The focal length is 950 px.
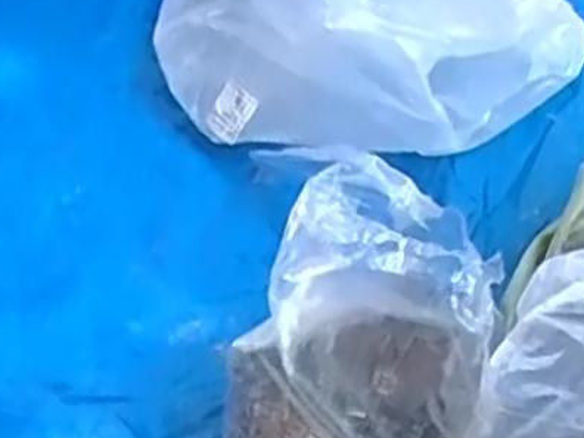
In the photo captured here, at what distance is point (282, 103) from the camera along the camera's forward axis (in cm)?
85.8

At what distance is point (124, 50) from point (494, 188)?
41.7 cm

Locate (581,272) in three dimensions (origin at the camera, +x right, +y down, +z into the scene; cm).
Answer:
(19.7, 3.6, 63.1)

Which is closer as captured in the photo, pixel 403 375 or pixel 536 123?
pixel 403 375

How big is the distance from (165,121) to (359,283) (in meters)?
0.35

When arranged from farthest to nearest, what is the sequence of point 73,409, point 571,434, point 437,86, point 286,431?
point 437,86, point 73,409, point 286,431, point 571,434

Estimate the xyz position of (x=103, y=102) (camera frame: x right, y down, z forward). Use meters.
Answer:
(-0.184, -0.115, 0.974)

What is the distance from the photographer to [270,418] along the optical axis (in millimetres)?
656

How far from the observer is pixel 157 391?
2.565 ft

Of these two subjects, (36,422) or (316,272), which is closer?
(316,272)

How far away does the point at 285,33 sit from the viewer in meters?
0.88

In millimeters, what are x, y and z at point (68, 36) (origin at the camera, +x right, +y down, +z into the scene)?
(-233, -192, 1042)

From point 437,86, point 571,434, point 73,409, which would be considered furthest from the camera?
point 437,86

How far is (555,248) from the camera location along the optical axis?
2.327 feet

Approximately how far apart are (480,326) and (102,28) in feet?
2.06

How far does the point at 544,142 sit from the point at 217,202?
310 mm

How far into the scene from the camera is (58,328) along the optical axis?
83.0 cm

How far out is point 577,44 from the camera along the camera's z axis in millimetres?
854

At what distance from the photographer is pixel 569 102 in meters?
0.88

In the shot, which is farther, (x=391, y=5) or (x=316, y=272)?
(x=391, y=5)

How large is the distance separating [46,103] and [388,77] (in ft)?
1.18

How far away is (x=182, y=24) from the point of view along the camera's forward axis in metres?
0.92

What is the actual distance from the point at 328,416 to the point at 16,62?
0.58 meters
